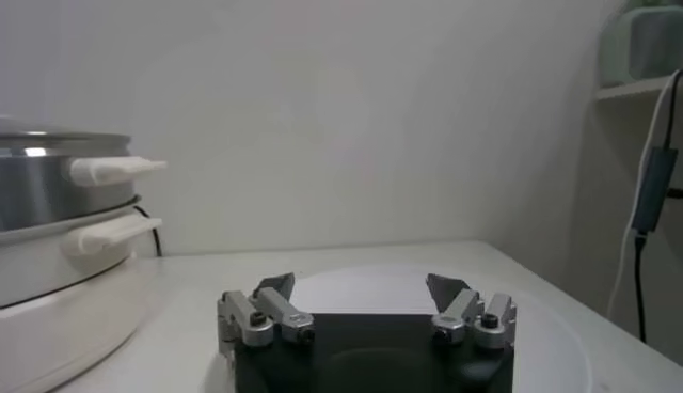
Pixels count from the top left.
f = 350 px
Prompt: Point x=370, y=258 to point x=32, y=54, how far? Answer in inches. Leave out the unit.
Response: 27.4

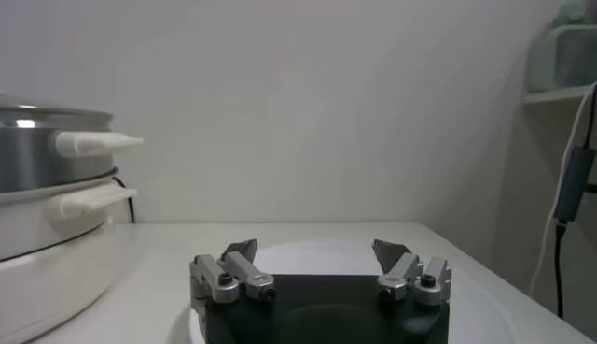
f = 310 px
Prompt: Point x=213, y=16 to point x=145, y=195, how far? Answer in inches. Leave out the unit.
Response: 15.5

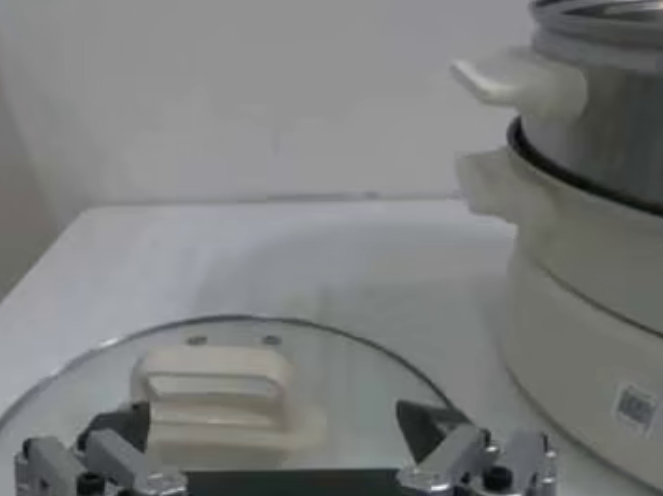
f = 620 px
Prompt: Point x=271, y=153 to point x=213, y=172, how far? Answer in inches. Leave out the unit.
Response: 2.7

